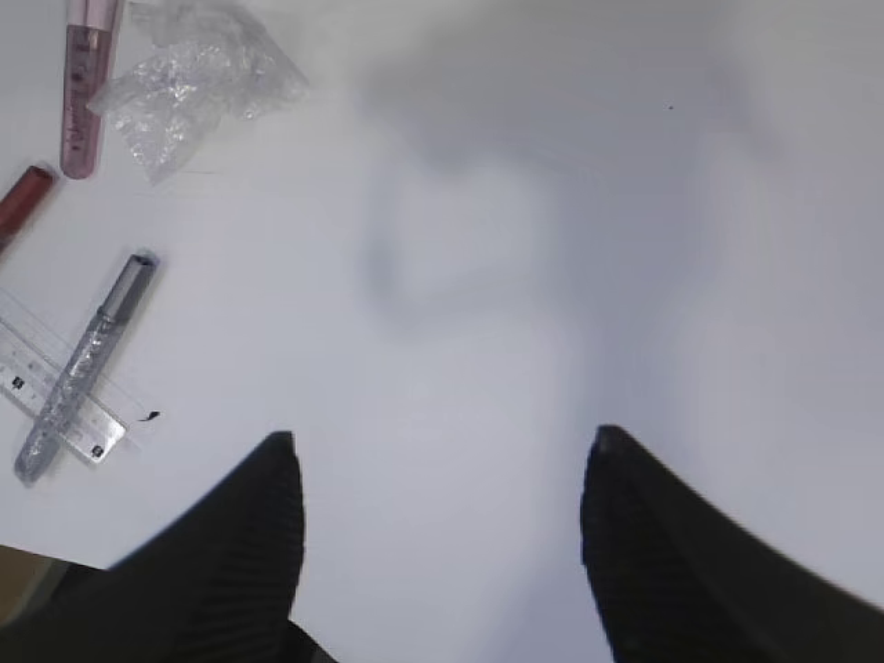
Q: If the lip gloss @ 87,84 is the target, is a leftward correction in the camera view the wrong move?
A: no
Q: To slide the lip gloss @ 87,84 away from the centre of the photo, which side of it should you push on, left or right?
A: right
